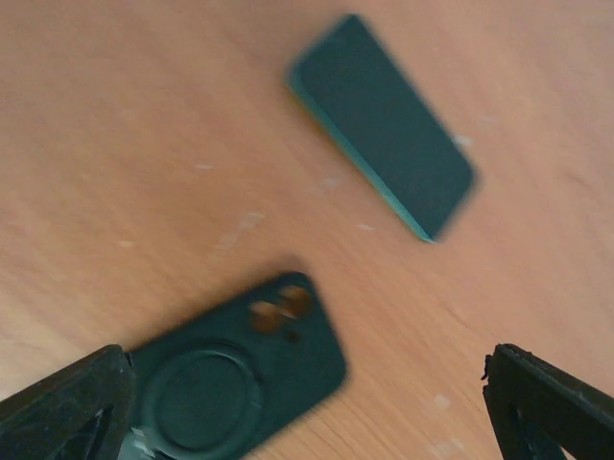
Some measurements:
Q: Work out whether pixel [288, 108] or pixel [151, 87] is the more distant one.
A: Pixel [288, 108].
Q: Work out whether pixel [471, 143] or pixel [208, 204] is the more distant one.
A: Pixel [471, 143].
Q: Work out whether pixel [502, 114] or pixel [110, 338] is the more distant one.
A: Pixel [502, 114].
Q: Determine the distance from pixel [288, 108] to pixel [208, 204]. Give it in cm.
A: 7.5cm.
